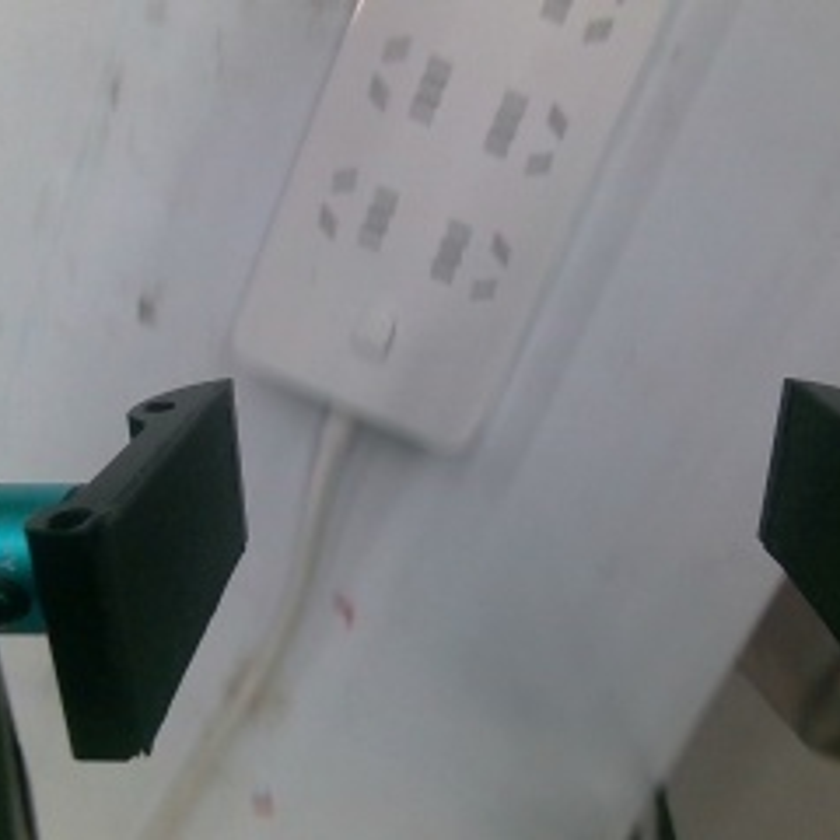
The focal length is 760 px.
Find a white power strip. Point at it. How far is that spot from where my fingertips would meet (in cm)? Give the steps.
Where the fingertips would meet: pixel (502, 470), depth: about 11.4 cm
White power strip: pixel (477, 92), depth: about 23.1 cm
Forward = object depth - fingertip depth = 23.1 - 11.4 = 11.7 cm
Right of the fingertips: about 0.2 cm
Down from the fingertips: about -10.7 cm
Distance = sqrt(forward^2 + right^2 + down^2) = sqrt(11.7^2 + 0.2^2 + (-10.7)^2) = 15.9 cm
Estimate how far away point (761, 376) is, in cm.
27.1
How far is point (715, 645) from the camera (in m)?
0.29
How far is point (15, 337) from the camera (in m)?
0.28
